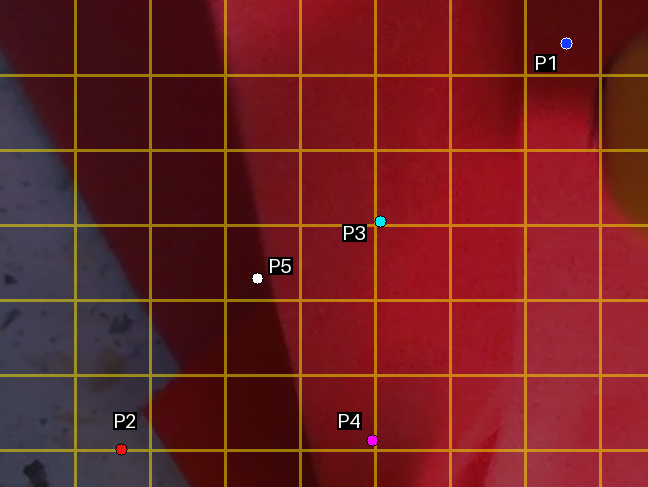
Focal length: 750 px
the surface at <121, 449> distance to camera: 7.5 cm
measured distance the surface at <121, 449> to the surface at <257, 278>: 2.3 cm
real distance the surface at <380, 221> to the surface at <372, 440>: 2.3 cm
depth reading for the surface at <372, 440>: 7.7 cm
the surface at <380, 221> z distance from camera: 7.3 cm
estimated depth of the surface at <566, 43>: 7.7 cm
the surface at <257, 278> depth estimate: 7.3 cm
